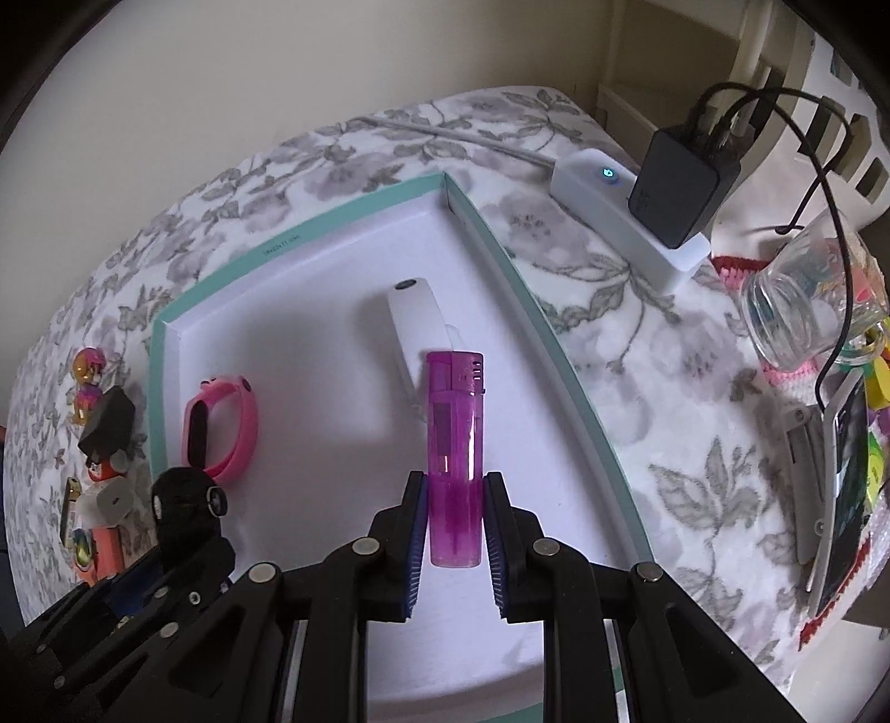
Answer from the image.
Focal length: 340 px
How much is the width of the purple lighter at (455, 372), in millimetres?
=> 19 mm
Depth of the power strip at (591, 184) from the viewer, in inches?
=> 6.9 in
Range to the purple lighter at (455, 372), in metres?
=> 0.116 m
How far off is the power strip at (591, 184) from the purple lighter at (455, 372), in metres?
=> 0.163 m
